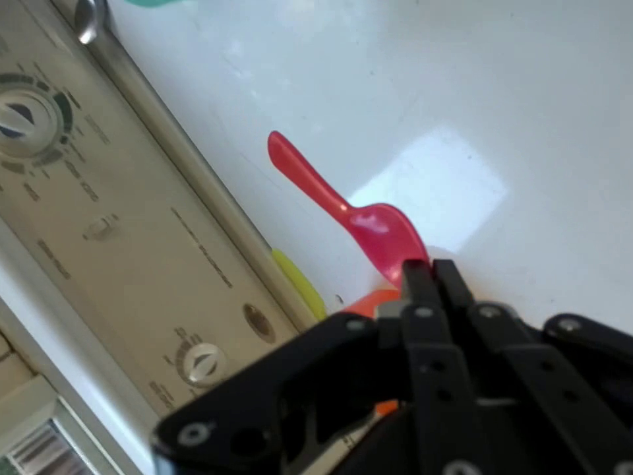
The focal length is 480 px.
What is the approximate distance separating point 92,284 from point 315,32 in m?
0.316

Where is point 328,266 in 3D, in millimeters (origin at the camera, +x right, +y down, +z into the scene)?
(11, 27, 443)

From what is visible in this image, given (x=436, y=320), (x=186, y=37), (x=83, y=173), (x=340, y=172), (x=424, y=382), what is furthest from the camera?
(x=83, y=173)

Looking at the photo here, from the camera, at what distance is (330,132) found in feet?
1.178

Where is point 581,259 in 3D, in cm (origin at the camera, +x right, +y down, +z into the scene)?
(15.7, 1.3, 28.1)

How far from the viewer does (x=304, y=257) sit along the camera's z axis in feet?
1.508

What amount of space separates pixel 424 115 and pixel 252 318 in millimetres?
287

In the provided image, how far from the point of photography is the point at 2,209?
0.467 meters

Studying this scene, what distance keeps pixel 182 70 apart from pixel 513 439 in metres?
0.426

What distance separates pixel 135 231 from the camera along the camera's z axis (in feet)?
1.577

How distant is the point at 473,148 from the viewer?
290 millimetres

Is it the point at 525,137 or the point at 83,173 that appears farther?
the point at 83,173

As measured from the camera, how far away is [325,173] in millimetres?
383

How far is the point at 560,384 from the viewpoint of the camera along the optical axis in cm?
8.9

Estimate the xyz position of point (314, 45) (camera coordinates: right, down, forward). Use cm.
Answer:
(-0.1, -13.0, 33.0)

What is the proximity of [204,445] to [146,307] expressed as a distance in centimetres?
42.2

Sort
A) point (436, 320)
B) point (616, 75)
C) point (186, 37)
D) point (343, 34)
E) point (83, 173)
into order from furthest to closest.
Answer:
point (83, 173) → point (186, 37) → point (343, 34) → point (616, 75) → point (436, 320)

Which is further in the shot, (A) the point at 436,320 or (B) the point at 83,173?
(B) the point at 83,173

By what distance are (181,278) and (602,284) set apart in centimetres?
36.6

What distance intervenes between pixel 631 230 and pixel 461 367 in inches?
8.43

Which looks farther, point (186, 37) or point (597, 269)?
point (186, 37)

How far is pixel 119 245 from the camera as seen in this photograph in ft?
1.564

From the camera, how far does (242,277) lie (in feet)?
1.645
